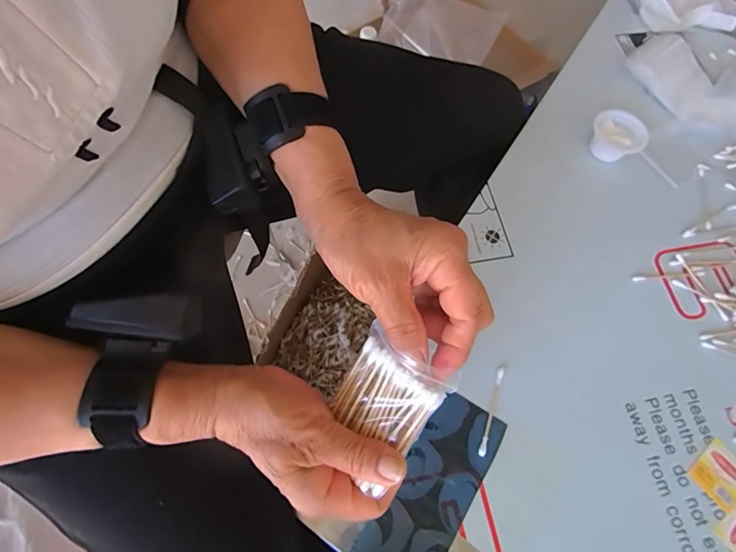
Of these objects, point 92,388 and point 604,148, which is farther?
point 604,148

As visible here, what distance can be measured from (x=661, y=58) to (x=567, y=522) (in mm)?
483

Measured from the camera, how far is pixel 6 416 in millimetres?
213

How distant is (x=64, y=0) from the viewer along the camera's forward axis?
148mm

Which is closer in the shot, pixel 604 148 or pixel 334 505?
pixel 334 505

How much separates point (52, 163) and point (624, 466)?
42.5 cm

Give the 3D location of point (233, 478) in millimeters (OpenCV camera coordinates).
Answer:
(-97, 146, 303)

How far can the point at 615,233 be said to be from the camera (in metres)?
0.42

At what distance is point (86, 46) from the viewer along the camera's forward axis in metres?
0.16

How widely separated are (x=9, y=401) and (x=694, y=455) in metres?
0.48

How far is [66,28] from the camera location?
0.499 feet

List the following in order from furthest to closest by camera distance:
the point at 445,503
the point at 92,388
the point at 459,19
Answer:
the point at 459,19, the point at 445,503, the point at 92,388

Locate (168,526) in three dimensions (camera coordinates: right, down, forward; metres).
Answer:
(-0.130, 0.164, 0.276)

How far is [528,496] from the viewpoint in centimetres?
33.0

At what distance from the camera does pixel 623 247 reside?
0.41 metres

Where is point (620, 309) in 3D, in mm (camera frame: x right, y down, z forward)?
(233, 31, 391)

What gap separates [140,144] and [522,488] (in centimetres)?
36.7

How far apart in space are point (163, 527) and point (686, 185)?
0.56 m

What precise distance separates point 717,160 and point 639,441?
322 millimetres

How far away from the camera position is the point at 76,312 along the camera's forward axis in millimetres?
255

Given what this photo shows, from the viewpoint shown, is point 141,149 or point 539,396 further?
point 539,396

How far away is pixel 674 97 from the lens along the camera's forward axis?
470 millimetres

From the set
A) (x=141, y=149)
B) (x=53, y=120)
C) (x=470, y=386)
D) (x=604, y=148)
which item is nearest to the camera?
(x=53, y=120)
